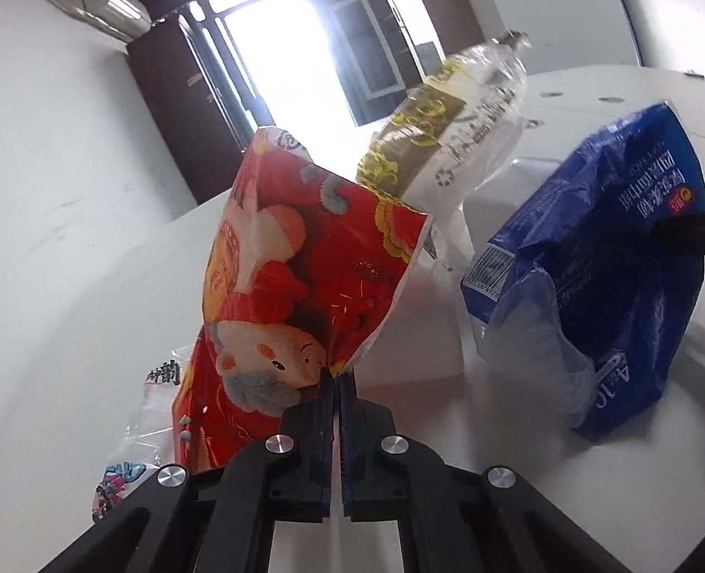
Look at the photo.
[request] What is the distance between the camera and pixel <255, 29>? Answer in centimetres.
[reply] Approximately 255 cm.
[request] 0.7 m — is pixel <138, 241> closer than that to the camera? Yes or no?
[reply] No.
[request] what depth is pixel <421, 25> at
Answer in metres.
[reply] Approximately 1.97 m.
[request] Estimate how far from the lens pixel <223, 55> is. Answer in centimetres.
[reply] Approximately 259 cm.
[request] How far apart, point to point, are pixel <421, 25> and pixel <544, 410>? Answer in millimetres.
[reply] Approximately 2738 mm.
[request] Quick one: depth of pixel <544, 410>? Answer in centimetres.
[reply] Approximately 13 cm.
